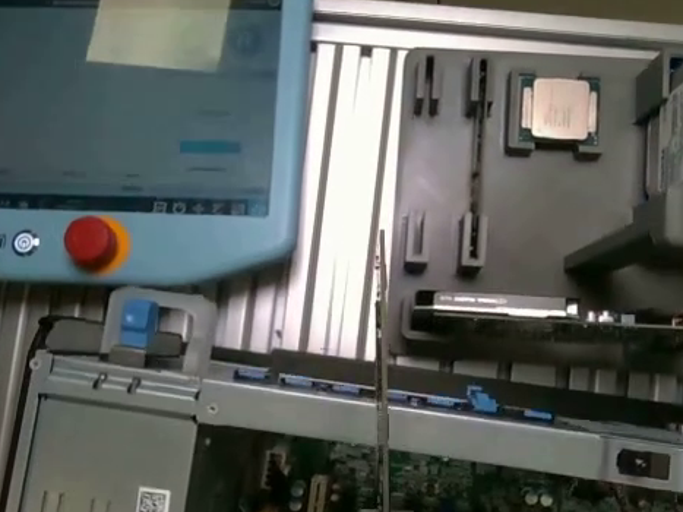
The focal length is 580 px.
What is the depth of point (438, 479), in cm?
36.7
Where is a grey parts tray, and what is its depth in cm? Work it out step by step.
Position in the image: (553, 199)
Endpoints: (542, 364), (557, 55)
Size in pixels = sqrt((557 - 542)^2 + (364 - 55)^2) = 309 px
True size ≈ 21.7 cm
Distance = focal length * true size / size in pixels = 580 * 21.7 / 309 = 40.7 cm
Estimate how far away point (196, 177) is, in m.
0.375
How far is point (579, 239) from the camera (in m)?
0.390
